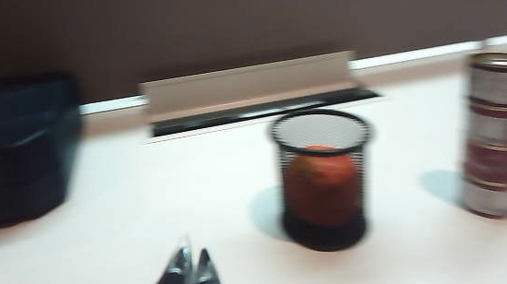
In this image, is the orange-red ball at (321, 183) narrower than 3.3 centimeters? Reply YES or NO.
NO.
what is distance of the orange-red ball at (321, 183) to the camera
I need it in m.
0.35
